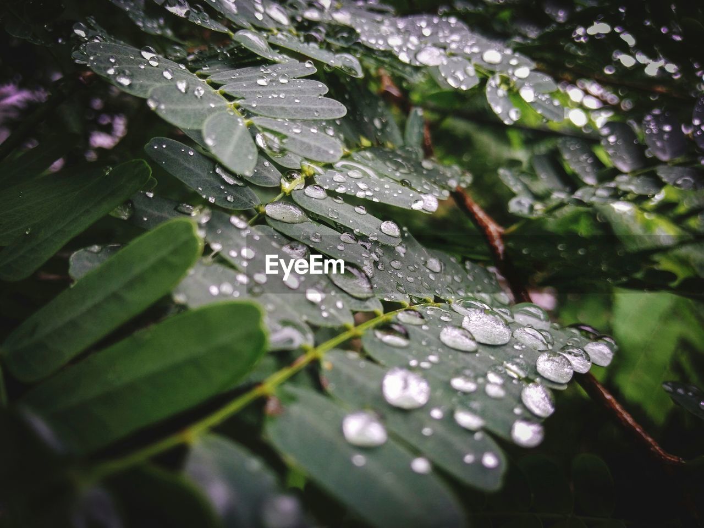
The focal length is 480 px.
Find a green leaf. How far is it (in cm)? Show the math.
Location: (150, 375)
Edge pixels: (47, 422), (260, 326)
Span in the image = √((260 − 47)² + (422 − 326)²) = 234 px
Real span ≈ 1.6 cm
Depth = focal length × real span ÷ span in the image = 480 × 1.6 ÷ 234 = 3.3 cm
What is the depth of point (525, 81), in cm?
7.2
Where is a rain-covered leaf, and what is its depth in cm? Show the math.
Location: (201, 175)
Edge pixels: (148, 142), (254, 205)
Span in the image = √((254 − 148)² + (205 − 142)²) = 123 px
Real span ≈ 1.3 cm
Depth = focal length × real span ÷ span in the image = 480 × 1.3 ÷ 123 = 5.1 cm
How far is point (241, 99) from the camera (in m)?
0.054
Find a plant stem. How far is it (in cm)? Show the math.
Location: (237, 401)
Edge pixels: (88, 483), (437, 303)
Span in the image = √((437 − 88)² + (483 − 303)²) = 393 px
Real span ≈ 2.8 cm
Depth = focal length × real span ÷ span in the image = 480 × 2.8 ÷ 393 = 3.4 cm
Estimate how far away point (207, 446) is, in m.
0.031
